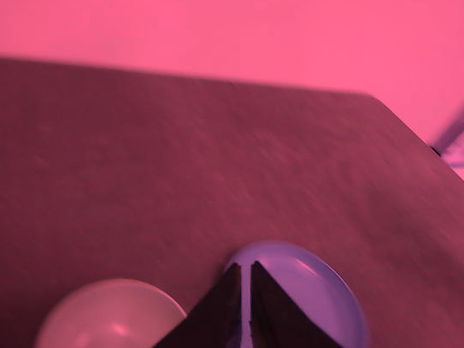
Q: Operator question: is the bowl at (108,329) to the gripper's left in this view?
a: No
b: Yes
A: b
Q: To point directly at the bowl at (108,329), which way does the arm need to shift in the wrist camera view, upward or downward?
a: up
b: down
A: b
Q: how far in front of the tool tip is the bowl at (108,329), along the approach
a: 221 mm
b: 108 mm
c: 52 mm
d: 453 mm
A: a
